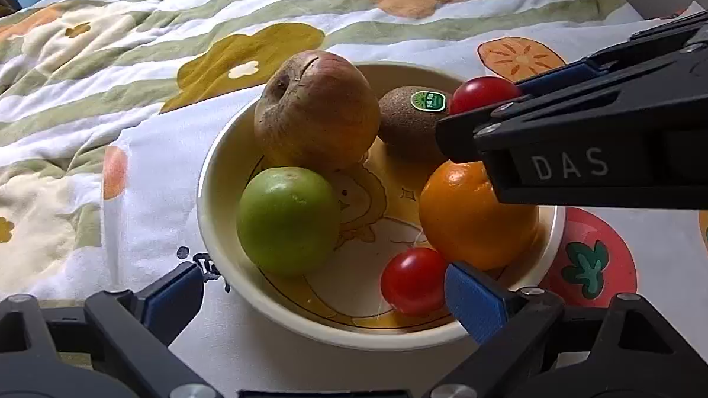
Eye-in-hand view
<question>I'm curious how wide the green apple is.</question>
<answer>about 48 mm</answer>
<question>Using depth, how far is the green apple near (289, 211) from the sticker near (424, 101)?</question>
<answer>about 108 mm</answer>
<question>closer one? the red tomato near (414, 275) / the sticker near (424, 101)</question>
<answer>the red tomato</answer>
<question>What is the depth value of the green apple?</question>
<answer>about 196 mm</answer>
